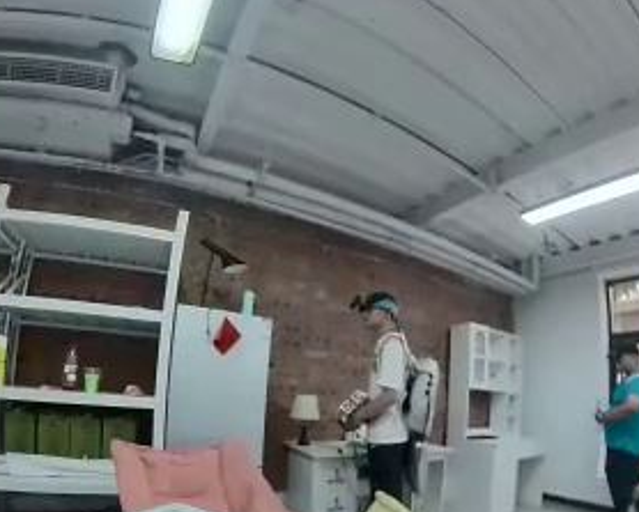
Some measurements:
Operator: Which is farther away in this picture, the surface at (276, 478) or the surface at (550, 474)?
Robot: The surface at (550, 474)
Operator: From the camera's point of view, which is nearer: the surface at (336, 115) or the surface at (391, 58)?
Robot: The surface at (391, 58)
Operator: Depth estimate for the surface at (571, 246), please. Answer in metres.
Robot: 3.68 m
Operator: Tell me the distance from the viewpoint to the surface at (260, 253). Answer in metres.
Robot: 2.88 m
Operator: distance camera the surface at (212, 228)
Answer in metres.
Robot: 2.77 m
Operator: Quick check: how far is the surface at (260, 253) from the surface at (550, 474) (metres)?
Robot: 4.04 m
